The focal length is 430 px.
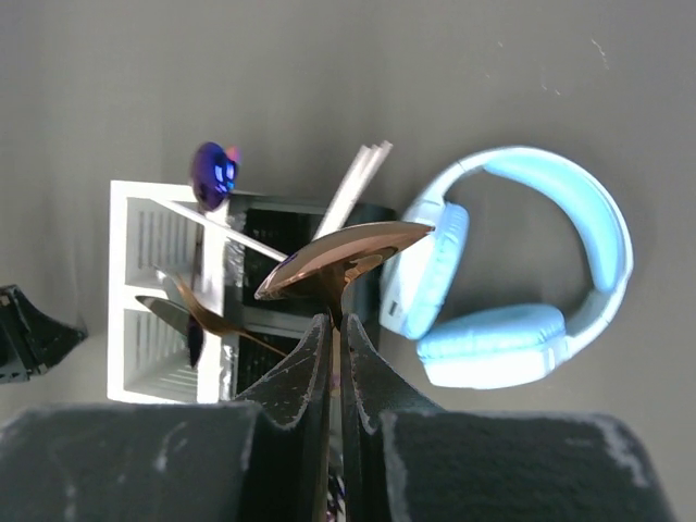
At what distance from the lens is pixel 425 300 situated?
33.5 centimetres

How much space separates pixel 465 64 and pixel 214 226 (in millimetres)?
269

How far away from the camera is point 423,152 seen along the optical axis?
407 mm

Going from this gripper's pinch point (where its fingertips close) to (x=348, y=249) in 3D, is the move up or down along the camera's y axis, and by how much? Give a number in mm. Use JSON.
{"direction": "up", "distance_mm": 25}

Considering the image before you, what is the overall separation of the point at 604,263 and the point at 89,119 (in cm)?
56.8

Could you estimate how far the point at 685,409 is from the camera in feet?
1.214

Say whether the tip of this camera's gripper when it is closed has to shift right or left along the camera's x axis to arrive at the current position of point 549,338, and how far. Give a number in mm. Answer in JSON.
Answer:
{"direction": "right", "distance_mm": 155}

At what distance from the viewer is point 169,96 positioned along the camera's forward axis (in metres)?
0.472

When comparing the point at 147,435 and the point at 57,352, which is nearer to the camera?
the point at 147,435

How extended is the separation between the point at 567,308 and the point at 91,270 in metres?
0.536

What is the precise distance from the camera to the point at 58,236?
1.744 ft

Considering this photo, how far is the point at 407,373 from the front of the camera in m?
0.432

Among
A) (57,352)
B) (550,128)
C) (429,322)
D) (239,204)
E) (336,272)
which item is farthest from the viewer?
(57,352)

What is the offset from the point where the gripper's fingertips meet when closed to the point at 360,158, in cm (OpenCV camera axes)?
(1.0, -7.6, 7.4)

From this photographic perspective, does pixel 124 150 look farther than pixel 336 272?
Yes

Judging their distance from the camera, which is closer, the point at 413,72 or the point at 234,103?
the point at 413,72

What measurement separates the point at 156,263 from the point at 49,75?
1.044 feet

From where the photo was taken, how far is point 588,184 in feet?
1.097

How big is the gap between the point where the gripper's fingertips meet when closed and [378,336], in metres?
0.278

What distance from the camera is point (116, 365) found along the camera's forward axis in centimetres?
36.4

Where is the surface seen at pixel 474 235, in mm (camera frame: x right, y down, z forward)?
(120, -28, 402)

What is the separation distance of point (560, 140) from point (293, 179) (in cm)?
25.6

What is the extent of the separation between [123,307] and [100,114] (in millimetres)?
276

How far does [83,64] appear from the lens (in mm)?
498

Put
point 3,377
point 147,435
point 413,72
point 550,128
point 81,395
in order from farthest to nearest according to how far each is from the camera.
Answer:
point 81,395, point 3,377, point 413,72, point 550,128, point 147,435

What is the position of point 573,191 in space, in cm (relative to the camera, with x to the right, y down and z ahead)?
(18.2, -5.9, 34.2)

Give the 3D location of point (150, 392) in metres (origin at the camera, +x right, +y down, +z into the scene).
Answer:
(-0.171, 0.111, 0.367)
